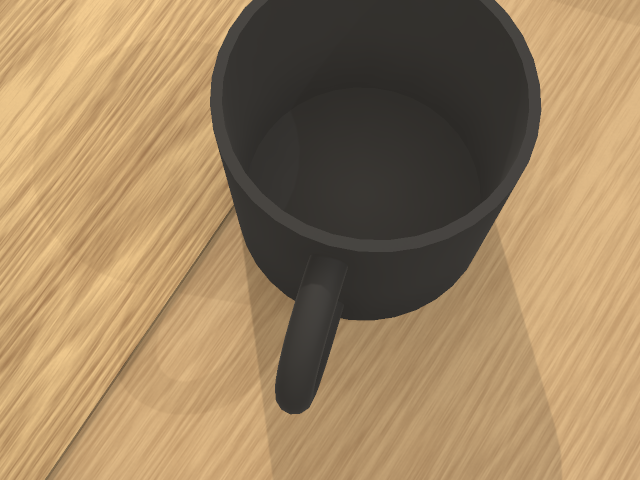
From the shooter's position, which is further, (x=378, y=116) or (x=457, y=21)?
(x=378, y=116)

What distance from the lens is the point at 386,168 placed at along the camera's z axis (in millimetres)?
294

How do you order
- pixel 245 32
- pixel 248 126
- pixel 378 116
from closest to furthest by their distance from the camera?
pixel 245 32 < pixel 248 126 < pixel 378 116

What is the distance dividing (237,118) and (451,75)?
6.8 centimetres

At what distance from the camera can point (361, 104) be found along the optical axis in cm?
30.1

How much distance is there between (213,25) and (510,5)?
0.347ft

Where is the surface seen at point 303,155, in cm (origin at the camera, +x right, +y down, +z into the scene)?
(-0.5, -2.8, 29.5)

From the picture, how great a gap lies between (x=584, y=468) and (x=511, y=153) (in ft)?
0.335

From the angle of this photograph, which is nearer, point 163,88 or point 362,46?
point 362,46

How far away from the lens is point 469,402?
0.278m

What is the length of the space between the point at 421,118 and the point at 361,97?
0.021 metres

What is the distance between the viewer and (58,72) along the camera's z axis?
309 mm

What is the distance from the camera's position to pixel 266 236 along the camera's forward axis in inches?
9.28

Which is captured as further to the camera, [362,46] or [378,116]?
[378,116]

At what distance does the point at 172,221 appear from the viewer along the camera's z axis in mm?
293

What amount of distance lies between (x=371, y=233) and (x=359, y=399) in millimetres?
53

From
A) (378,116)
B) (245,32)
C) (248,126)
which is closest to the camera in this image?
(245,32)

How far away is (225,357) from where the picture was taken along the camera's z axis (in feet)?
0.926

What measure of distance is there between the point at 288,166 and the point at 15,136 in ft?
0.306

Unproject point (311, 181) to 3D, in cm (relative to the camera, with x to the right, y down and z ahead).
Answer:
(-0.3, -1.9, 29.3)

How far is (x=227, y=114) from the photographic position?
23.5 cm

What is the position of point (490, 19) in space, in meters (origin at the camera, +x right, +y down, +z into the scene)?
(0.044, -0.057, 0.233)

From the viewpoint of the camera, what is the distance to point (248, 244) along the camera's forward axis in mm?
278
